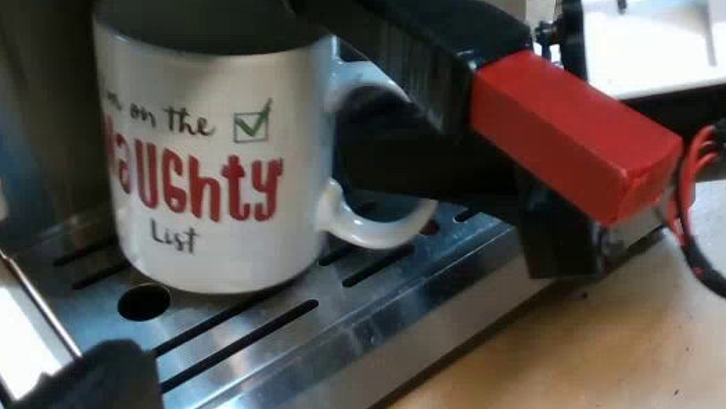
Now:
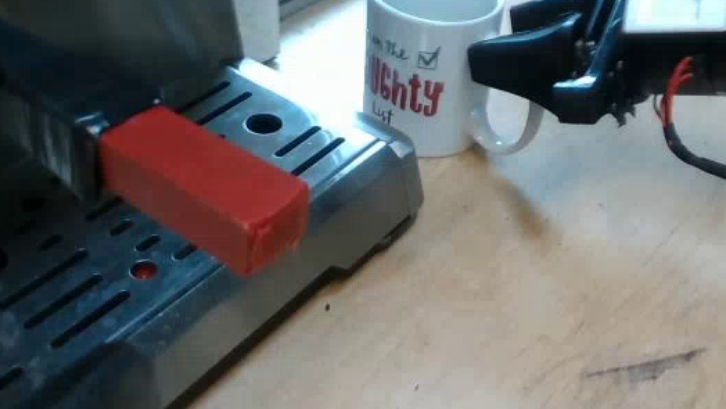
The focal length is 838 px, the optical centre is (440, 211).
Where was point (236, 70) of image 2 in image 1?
hidden
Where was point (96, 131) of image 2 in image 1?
[473, 65]
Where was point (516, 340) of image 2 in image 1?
out of view
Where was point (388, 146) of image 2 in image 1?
hidden
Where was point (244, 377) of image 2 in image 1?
[501, 349]
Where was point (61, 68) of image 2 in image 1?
[440, 5]
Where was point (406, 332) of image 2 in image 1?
[667, 333]
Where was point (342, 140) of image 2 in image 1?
hidden
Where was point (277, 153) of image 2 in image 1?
hidden
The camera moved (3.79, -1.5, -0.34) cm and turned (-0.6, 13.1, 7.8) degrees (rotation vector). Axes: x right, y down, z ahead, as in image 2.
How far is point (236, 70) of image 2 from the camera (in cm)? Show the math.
In image 1: hidden, so can't triangulate
Depth ≈ 48.2 cm
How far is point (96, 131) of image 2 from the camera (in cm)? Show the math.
In image 1: (473, 65)
Lens distortion: small
With the camera's turn undone = (473, 65) rotated by (0.6, -13.1, -7.8) degrees = (259, 63)
Parallax in x = 259 - 96 = 163 px
Pixels from centre = 259 - 440 = -181 px
Depth = (focal length × move right - pixels from centre × move ahead) / parallax = (838 × 3.79 - (-181) × (-0.34)) / 163 = (3176.02 - 61.54) / 163 = 3114.48 / 163 = 19.1 cm
